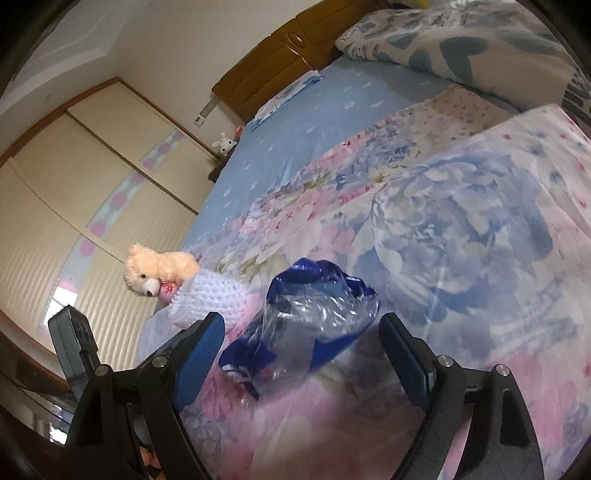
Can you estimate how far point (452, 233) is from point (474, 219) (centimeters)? Close to 1.7 cm.
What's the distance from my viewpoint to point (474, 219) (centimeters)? About 10.4 cm.
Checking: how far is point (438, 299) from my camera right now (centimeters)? About 10.0 cm.
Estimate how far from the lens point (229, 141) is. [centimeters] 184.8 cm.
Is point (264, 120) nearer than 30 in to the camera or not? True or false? false
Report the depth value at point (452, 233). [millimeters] It's about 111 mm away.
